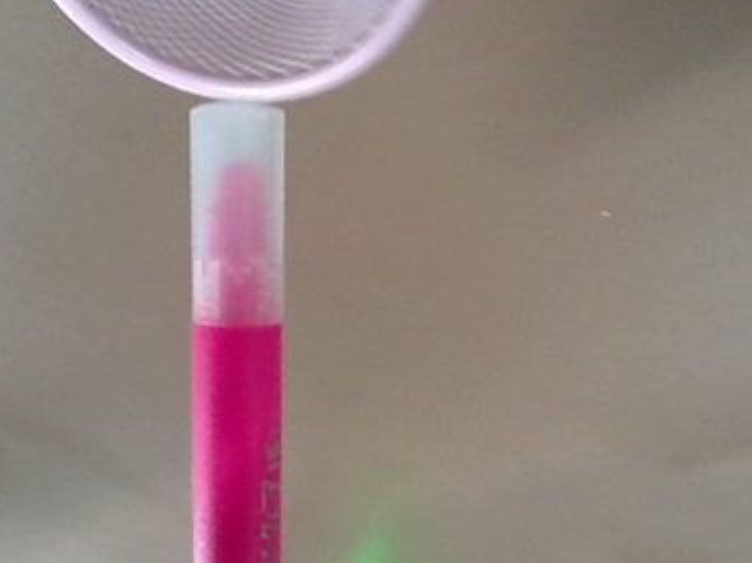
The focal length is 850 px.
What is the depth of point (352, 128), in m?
0.321
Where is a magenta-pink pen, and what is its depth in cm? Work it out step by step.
Position in the image: (238, 141)
Opposite edges: (194, 486), (280, 486)
Apparent size = 280 - 194 = 86 px
Real size: about 1.4 cm
Depth = focal length * real size / apparent size = 850 * 1.4 / 86 = 13.8 cm
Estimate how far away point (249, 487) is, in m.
0.140
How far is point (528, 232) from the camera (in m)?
0.348
